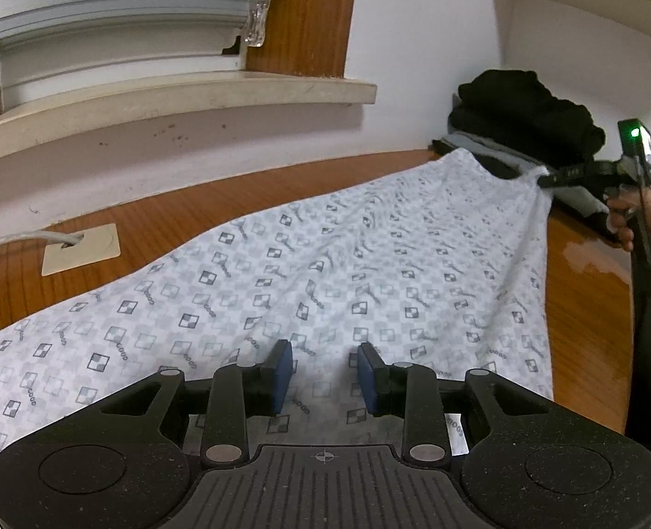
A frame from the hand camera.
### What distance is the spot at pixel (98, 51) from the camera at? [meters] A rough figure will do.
0.25 m

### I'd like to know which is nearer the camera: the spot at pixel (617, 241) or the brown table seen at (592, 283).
the brown table seen at (592, 283)

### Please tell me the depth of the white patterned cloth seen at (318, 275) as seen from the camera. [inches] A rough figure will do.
9 in

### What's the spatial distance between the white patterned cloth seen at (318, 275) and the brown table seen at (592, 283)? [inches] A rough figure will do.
11 in

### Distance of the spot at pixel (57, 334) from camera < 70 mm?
no

